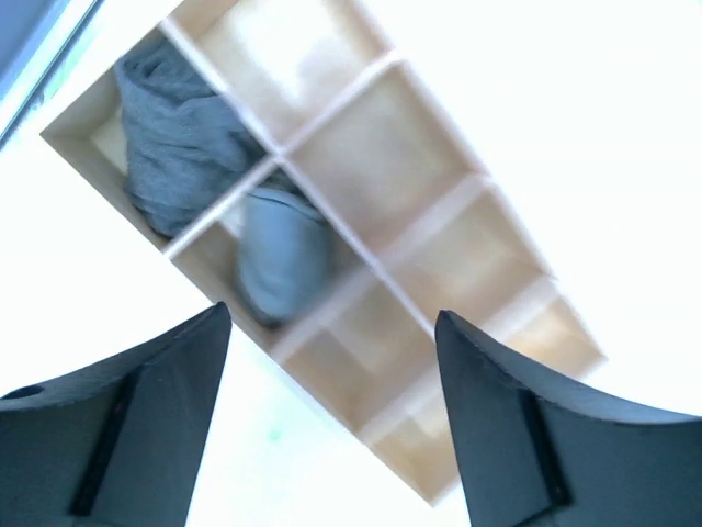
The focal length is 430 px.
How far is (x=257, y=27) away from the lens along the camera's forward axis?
0.226 meters

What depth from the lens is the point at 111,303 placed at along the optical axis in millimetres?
256

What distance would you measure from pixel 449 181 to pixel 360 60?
0.083 metres

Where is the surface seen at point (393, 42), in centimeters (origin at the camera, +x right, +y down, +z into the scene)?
(2.1, -10.5, 20.0)

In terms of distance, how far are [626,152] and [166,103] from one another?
0.911 ft

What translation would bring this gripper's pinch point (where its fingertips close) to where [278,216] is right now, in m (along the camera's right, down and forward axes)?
(-0.030, -0.043, 0.069)

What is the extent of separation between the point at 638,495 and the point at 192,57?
20.5cm

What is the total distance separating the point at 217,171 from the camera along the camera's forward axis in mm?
216

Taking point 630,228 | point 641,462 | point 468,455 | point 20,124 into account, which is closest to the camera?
point 641,462

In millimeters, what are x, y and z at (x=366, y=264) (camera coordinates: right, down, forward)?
(9, -1, 225)

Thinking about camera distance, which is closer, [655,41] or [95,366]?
[95,366]

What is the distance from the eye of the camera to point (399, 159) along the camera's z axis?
0.257 meters

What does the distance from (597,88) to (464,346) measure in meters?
0.233

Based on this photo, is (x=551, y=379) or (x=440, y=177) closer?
(x=551, y=379)

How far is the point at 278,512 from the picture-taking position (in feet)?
1.036

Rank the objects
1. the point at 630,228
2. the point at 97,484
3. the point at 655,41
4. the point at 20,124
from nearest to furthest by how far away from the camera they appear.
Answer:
1. the point at 97,484
2. the point at 20,124
3. the point at 655,41
4. the point at 630,228

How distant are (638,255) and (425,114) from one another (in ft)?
0.613

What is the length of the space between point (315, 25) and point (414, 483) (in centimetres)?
28.7

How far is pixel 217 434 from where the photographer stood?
0.290 meters

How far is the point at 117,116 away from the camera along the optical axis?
0.229 m

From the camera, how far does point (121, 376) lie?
0.279 feet

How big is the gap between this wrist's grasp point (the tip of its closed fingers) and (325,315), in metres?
0.075

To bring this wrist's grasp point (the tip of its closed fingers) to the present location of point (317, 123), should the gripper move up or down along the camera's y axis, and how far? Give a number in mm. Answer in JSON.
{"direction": "up", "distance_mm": 83}

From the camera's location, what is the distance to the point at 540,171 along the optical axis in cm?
27.3

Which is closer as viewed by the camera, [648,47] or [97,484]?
[97,484]

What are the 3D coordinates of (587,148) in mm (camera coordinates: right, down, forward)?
(153, -76, 274)

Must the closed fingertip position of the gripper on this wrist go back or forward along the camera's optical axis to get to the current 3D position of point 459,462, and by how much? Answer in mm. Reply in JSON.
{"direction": "back", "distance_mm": 29}
